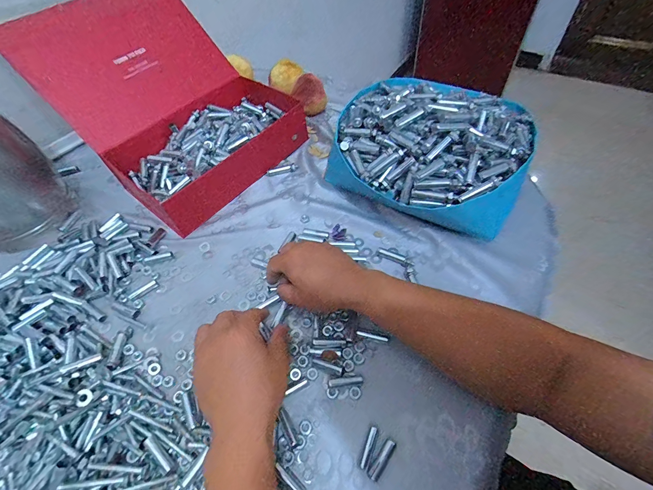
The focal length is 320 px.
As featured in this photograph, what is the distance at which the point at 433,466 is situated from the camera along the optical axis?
0.325m

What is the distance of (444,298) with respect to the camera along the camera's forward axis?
0.342 m

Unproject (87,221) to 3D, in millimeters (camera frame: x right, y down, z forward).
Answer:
(-393, -38, 525)

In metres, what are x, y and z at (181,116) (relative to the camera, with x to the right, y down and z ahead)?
(-0.267, -0.237, 0.586)

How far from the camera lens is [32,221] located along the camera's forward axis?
506 millimetres

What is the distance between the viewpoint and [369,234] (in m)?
0.480

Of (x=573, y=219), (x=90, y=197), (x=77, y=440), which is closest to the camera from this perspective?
(x=77, y=440)

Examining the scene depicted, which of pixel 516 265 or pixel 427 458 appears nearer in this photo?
pixel 427 458

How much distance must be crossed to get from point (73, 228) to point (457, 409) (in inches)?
23.94

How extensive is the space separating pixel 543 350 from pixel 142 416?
0.409m

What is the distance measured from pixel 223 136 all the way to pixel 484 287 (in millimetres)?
466

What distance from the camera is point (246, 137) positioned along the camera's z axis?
21.05 inches

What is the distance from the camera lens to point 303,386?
14.17 inches

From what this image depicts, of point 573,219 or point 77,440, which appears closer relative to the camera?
point 77,440

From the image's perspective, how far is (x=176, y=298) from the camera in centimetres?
44.3

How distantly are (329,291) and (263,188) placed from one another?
27.5cm

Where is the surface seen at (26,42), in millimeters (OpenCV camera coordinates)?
(-447, -302, 476)

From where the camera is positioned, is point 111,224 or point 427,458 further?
point 111,224

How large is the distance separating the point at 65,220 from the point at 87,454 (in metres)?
0.380

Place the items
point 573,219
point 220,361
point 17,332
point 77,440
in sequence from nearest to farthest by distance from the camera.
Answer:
1. point 220,361
2. point 77,440
3. point 17,332
4. point 573,219

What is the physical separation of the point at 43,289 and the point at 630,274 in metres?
0.818

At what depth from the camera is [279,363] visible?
0.307 meters

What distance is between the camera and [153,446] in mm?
326
